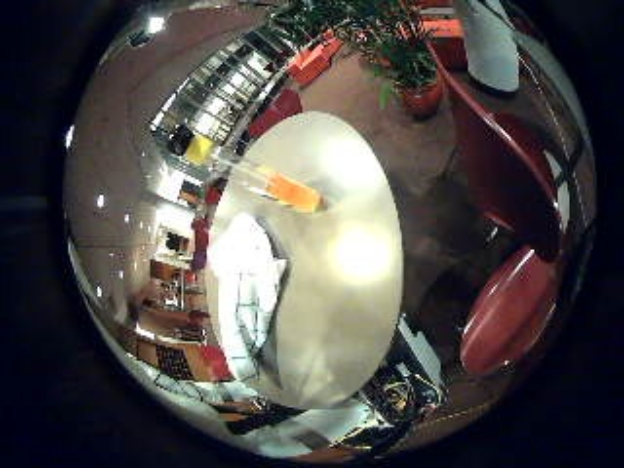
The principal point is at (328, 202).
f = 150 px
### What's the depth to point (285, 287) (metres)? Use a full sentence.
Point (285, 287) is at a depth of 0.221 metres.

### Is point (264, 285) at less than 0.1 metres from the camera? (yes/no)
no

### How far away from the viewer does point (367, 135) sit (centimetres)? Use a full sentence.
From the viewpoint of this photo, point (367, 135) is 134.4 centimetres away.

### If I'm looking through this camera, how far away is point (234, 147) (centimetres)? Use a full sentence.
Point (234, 147) has a depth from the camera of 389.2 centimetres.

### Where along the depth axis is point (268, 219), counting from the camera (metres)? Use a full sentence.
The depth of point (268, 219) is 0.324 metres.

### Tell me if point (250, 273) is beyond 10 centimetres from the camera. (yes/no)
yes

